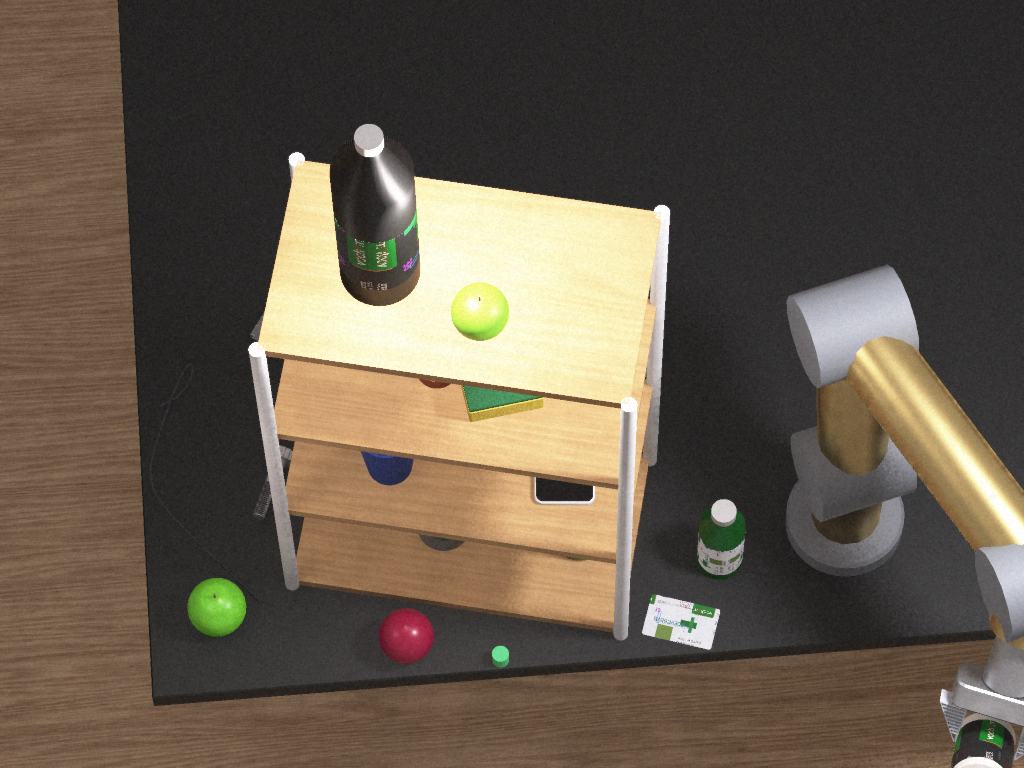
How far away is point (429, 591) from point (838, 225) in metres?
0.717

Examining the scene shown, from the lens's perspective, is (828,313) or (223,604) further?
(223,604)

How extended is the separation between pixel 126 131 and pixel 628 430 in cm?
113.2

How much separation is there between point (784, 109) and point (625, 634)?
754mm

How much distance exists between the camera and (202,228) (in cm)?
546.8

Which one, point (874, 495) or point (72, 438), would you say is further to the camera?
point (72, 438)

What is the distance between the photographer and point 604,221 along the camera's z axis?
4.704 meters

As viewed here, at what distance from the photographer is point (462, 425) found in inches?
190.93

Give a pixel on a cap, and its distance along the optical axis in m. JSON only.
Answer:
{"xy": [500, 656], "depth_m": 5.204}

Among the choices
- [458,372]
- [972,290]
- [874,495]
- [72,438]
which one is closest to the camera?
[458,372]

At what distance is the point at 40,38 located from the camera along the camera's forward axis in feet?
20.702

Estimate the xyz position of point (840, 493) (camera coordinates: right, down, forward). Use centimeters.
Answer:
(38.6, 12.9, 507.2)

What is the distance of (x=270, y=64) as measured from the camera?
556.4cm

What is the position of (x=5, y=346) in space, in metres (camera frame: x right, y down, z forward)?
(-0.717, -0.053, 6.107)

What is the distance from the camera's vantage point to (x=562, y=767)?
19.161 feet

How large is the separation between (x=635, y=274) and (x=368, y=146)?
0.416m

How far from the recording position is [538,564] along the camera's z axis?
17.258 feet

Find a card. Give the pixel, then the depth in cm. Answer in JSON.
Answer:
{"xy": [681, 622], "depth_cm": 524.1}

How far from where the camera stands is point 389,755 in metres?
5.850
